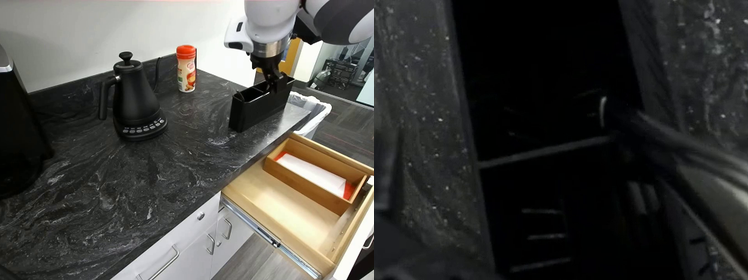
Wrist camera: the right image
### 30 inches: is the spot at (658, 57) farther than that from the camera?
no

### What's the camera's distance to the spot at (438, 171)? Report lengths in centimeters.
approx. 35.2 centimeters

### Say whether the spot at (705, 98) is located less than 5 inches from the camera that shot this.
no

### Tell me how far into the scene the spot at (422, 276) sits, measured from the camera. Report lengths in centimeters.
approx. 9.2 centimeters

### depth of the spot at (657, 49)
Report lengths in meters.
approx. 0.303 meters

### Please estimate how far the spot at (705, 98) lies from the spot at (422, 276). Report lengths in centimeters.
approx. 24.1 centimeters

